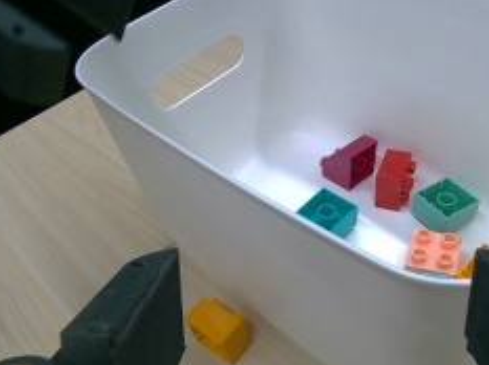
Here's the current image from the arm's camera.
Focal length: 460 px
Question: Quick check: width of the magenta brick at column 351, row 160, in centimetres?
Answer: 4.2cm

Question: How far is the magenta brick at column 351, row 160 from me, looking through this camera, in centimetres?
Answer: 33.7cm

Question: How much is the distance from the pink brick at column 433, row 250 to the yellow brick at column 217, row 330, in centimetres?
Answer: 14.4cm

